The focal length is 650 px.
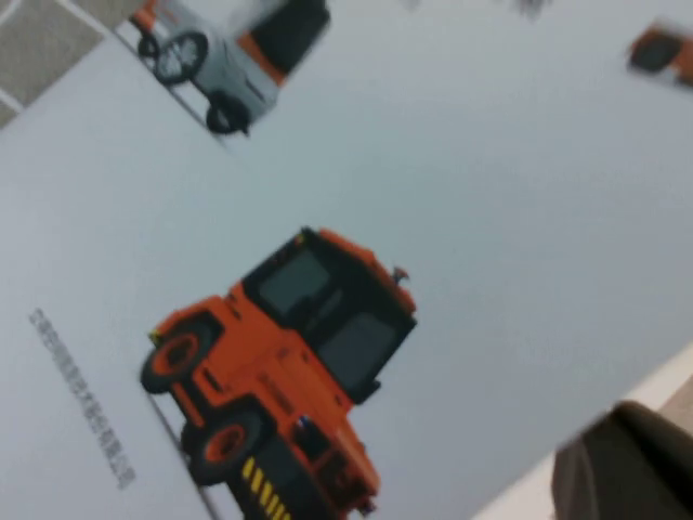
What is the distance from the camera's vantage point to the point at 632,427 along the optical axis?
103mm
